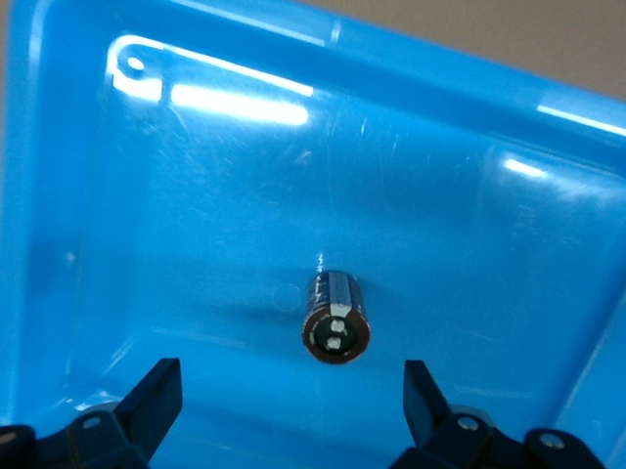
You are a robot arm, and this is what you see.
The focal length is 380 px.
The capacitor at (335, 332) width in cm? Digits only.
2.7
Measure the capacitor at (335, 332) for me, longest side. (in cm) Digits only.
4.7
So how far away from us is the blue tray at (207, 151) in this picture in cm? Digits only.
18.8
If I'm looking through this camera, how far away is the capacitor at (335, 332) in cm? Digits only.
16.8
